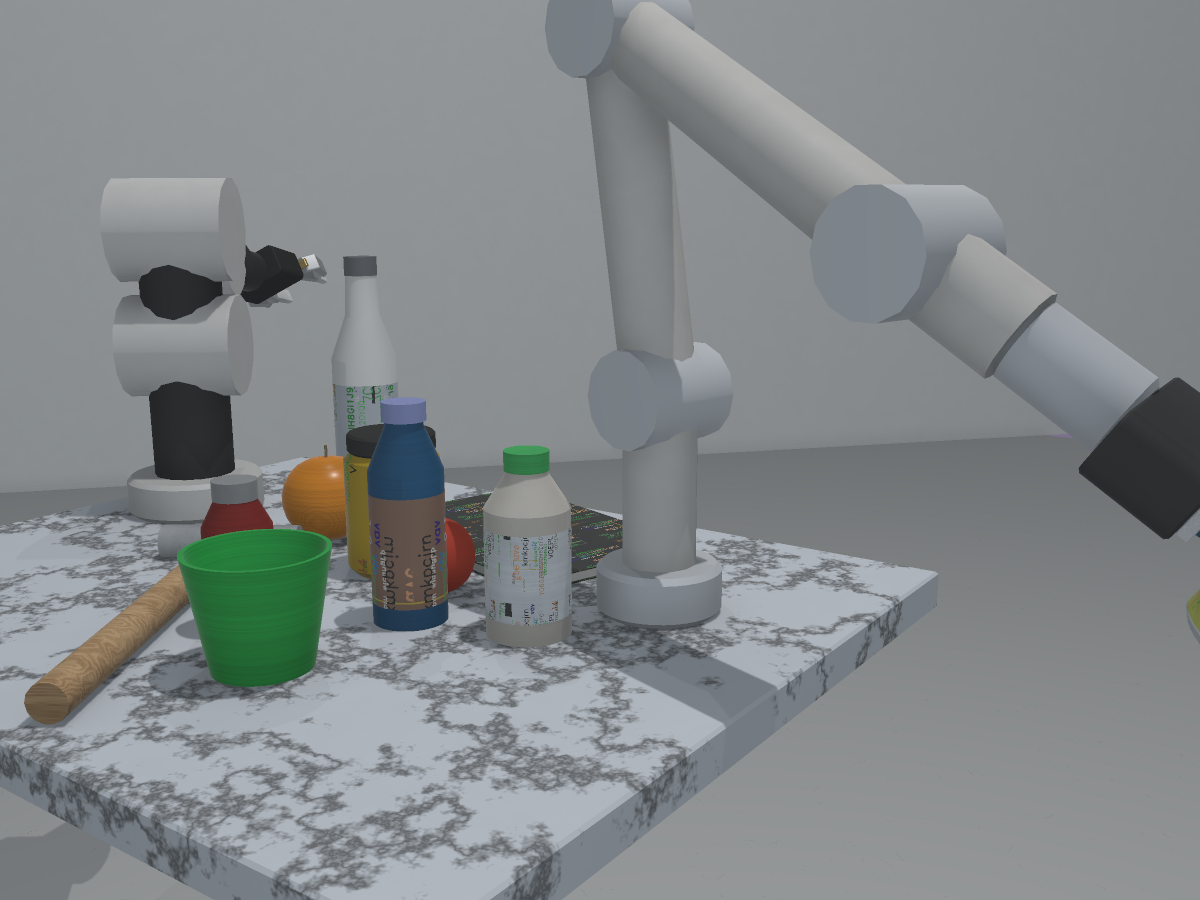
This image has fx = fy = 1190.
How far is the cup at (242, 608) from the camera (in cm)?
68.1
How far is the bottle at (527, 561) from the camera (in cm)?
77.0
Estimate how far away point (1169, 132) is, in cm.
491.0
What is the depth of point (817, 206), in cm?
61.3
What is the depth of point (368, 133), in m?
4.163
